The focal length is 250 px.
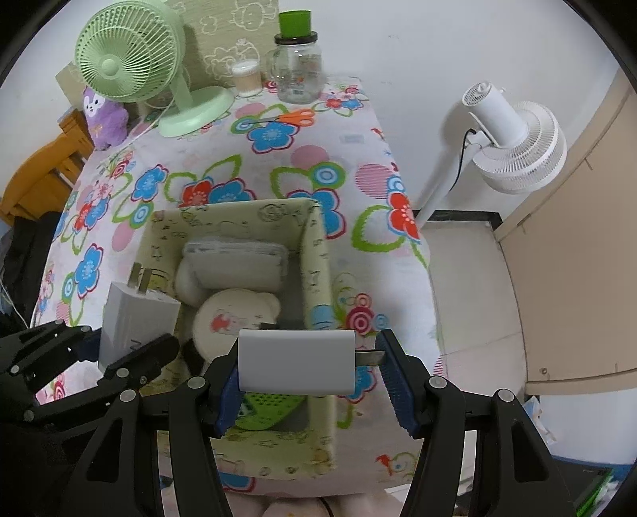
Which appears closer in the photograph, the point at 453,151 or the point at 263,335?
the point at 263,335

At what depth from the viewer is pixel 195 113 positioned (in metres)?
0.36

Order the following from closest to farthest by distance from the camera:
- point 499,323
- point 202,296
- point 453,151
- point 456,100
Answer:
point 202,296 → point 456,100 → point 453,151 → point 499,323

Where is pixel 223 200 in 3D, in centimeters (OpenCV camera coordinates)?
(-12.4, -9.6, 30.1)

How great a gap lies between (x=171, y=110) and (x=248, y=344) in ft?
1.79

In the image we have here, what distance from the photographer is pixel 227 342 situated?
0.19 metres

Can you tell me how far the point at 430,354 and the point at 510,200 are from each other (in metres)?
1.17

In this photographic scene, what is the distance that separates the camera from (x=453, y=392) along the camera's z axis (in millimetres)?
66

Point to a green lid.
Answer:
(295, 24)

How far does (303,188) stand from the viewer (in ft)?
0.99

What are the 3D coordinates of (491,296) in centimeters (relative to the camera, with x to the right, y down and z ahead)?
(86.3, 12.0, 98.5)

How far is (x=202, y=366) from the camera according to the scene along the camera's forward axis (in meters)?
0.21

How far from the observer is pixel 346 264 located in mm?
265

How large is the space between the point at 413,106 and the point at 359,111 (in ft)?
0.94

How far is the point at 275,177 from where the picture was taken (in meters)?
0.31

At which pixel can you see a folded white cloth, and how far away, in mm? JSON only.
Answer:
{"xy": [238, 264], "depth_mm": 192}

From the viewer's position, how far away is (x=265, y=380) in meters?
0.09

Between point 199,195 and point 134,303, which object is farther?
point 199,195

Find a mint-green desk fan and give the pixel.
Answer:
(131, 67)

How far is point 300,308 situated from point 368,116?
1.159 feet
